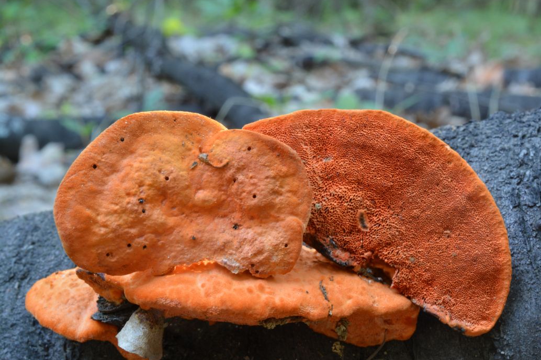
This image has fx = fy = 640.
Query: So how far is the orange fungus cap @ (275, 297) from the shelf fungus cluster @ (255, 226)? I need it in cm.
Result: The distance is about 1.5 cm.
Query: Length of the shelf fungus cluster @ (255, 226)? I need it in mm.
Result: It comes to about 86 mm.
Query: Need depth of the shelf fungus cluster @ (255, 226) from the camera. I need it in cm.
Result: Around 12.2 cm.
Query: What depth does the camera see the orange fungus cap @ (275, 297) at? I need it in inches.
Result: 4.5 in from the camera.
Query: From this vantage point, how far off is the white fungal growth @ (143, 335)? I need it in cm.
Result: 12.3 cm from the camera.
